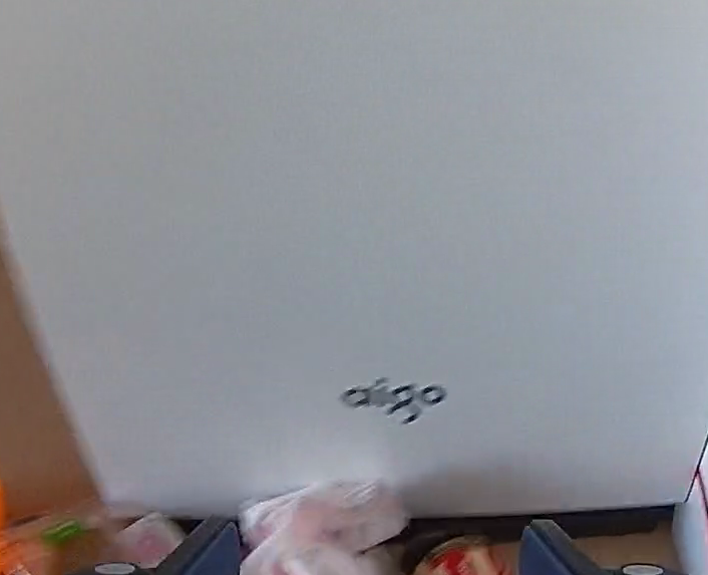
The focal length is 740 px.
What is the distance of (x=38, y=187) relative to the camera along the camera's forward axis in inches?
6.53

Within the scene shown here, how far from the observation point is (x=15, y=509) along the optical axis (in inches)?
11.78

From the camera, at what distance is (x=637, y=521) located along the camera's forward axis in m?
0.230

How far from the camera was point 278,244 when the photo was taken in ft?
0.559

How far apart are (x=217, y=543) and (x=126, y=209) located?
0.089 m

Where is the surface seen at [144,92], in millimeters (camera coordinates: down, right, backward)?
(-41, -44, -152)

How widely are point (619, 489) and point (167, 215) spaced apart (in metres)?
0.151

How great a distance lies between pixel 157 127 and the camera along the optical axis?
15.6cm

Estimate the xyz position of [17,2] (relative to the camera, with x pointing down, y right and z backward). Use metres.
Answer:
(-0.061, -0.070, -0.141)

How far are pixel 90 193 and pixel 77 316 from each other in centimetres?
3.7

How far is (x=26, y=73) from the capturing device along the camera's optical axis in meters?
0.150

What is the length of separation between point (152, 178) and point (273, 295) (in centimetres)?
4.0

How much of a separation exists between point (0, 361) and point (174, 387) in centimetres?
25.2

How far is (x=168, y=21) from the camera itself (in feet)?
0.470

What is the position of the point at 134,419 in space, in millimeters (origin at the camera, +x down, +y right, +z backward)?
(37, -62, -206)

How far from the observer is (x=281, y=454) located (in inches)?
8.23

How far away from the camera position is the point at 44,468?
1.042ft
